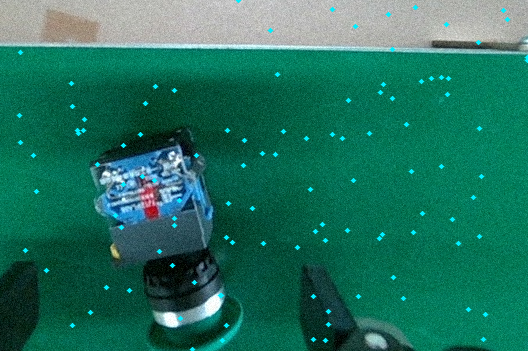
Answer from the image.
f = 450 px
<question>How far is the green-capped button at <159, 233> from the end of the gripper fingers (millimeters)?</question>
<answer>24 mm</answer>
